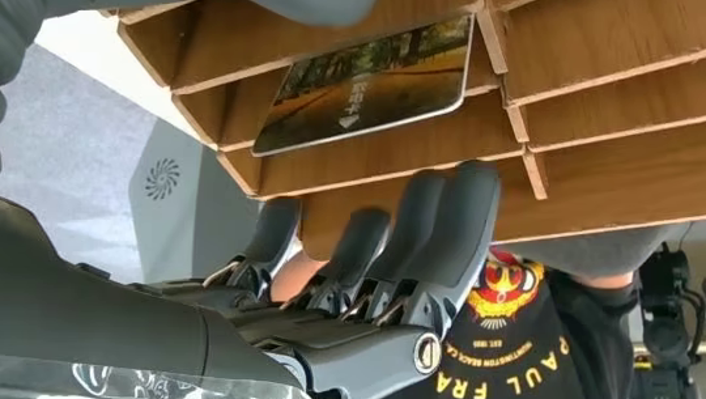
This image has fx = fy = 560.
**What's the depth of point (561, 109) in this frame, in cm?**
16.2 cm.

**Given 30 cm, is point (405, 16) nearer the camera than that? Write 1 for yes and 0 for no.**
1

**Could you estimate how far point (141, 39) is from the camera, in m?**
0.164 m.

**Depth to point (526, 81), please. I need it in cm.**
14.5 cm.

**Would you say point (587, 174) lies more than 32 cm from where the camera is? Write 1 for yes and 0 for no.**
0

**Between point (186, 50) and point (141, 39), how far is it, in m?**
0.016 m.

